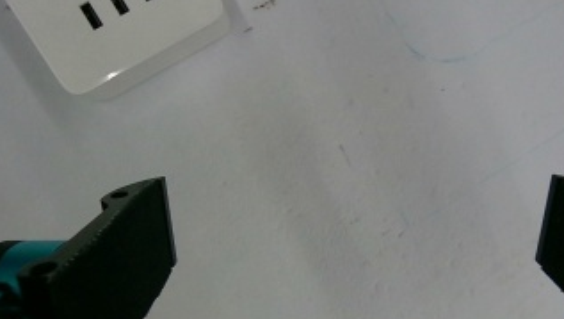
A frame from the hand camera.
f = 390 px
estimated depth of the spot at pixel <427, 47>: 22.4 centimetres
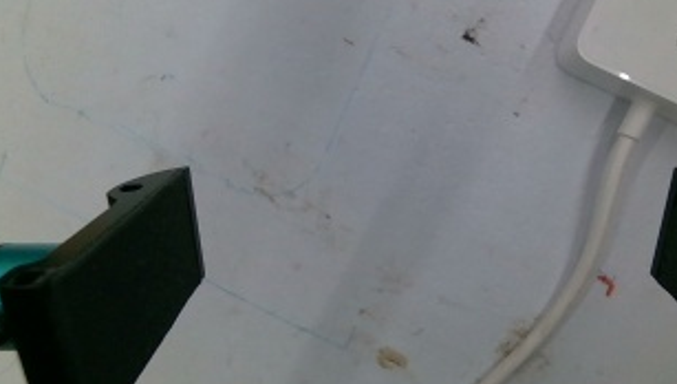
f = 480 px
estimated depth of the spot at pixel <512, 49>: 21.8 centimetres
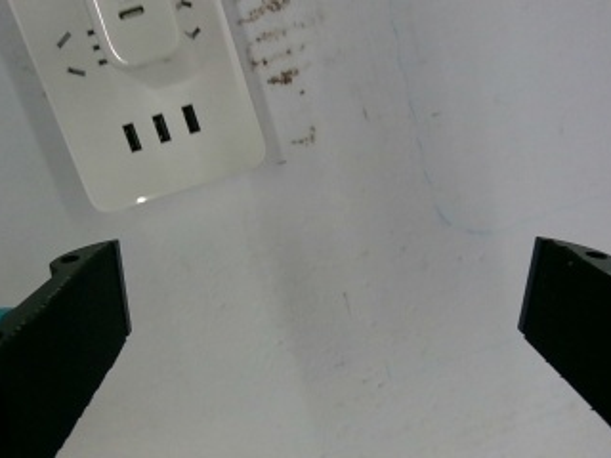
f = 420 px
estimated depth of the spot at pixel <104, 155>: 18.2 centimetres
